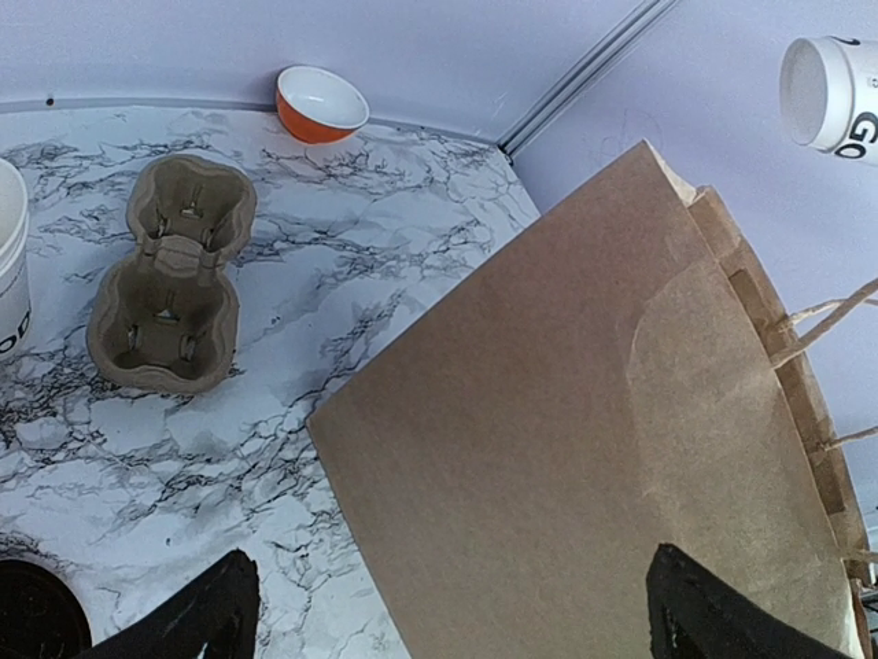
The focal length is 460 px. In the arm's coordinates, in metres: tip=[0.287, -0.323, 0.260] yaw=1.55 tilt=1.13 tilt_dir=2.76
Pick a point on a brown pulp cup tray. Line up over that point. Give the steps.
Brown pulp cup tray: pixel (162, 328)
Going straight down, the gripper lands at: (235, 583)
Gap right in the picture: about -0.092 m
Gap up in the picture: about 0.170 m
Picture right, in the arm's axes = (cos(yaw), sin(yaw)) = (cos(1.55), sin(1.55)) = (0.021, 1.000)
Picture up, in the arm's axes = (-sin(yaw), cos(yaw)) = (-1.000, 0.021)
Move = gap right * picture right + gap up * picture up = -0.092 * (0.021, 1.000) + 0.170 * (-1.000, 0.021) = (-0.172, -0.088) m
Target = tip + move = (0.287, -0.323) + (-0.172, -0.088) = (0.115, -0.411) m
Distance to move = sqrt((-0.172)^2 + (-0.088)^2) = 0.193 m
Lined up before the move (within 0.02 m)? 0.193 >= 0.02, so no
